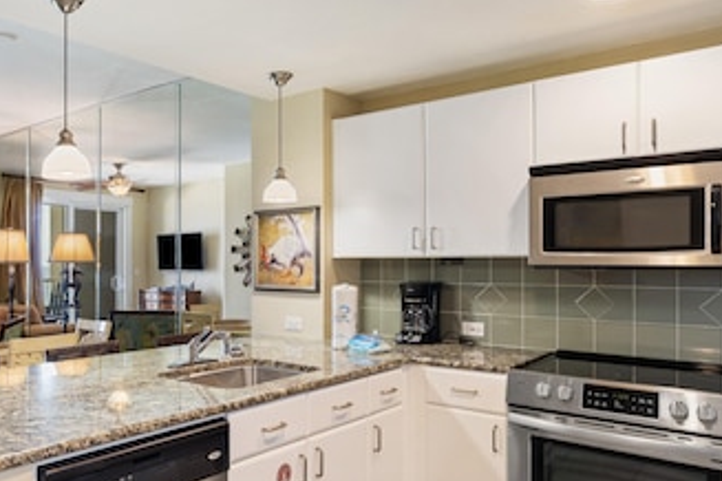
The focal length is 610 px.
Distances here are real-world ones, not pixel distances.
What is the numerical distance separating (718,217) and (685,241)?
0.13 m

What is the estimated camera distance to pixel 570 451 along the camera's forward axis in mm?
2475

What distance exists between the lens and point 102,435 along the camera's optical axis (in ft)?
4.67

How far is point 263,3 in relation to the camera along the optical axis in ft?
7.78

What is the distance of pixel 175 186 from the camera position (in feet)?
16.5

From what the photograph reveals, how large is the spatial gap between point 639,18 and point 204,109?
277 cm

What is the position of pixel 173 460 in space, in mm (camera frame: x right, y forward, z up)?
(-526, 1612, -614)

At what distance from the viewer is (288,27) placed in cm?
263

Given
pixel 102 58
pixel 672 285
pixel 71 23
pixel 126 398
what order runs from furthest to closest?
pixel 102 58 > pixel 672 285 > pixel 71 23 > pixel 126 398

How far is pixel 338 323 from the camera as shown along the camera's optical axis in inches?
129

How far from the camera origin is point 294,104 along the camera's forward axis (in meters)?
3.61

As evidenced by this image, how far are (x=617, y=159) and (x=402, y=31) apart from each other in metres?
1.03

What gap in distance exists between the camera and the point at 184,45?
2.72m

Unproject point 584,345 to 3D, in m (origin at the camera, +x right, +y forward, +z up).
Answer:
(1.01, 3.13, -0.50)

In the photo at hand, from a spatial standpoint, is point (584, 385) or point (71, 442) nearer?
point (71, 442)

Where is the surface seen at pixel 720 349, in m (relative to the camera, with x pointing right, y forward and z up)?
(1.46, 2.89, -0.47)

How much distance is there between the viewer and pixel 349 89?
360cm

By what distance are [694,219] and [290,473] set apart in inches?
70.2

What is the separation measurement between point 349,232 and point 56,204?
12.4 feet

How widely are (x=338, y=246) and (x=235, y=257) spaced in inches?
43.4

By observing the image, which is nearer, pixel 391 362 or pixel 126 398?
pixel 126 398

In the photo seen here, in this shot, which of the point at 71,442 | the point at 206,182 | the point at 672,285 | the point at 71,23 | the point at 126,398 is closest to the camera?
the point at 71,442
